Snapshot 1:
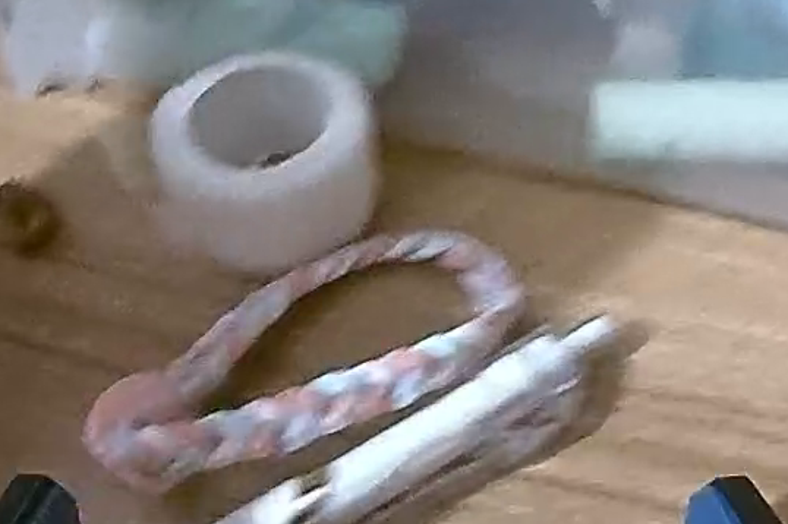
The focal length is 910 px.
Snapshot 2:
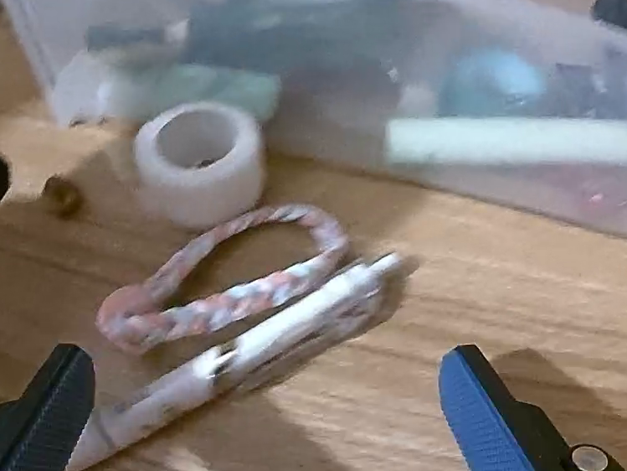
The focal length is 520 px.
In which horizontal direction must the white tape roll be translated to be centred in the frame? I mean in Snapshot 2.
right
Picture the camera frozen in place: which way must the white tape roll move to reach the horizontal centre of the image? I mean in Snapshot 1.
right
